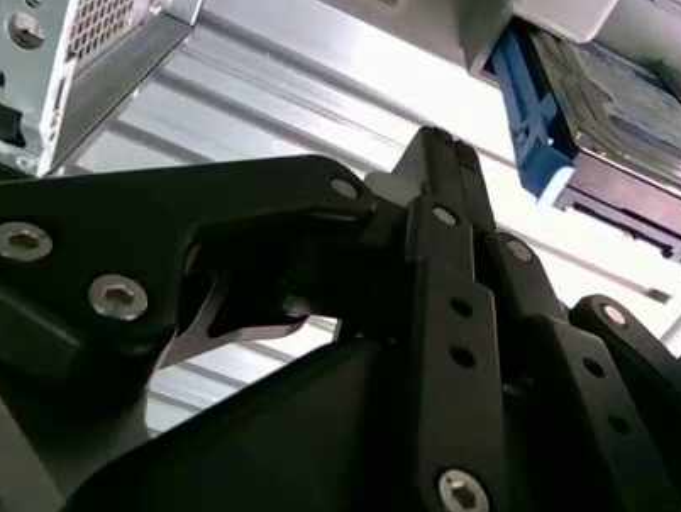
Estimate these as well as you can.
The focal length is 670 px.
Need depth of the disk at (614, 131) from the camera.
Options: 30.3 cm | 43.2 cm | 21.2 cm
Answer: 21.2 cm
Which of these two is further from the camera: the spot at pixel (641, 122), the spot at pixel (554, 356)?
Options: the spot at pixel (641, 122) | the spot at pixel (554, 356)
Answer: the spot at pixel (641, 122)
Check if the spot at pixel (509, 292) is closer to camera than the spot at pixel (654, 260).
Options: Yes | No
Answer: Yes
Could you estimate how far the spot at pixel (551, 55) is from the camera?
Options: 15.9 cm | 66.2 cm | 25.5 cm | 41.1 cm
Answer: 25.5 cm
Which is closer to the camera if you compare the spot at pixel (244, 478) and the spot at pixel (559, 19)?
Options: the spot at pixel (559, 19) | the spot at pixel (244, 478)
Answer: the spot at pixel (244, 478)
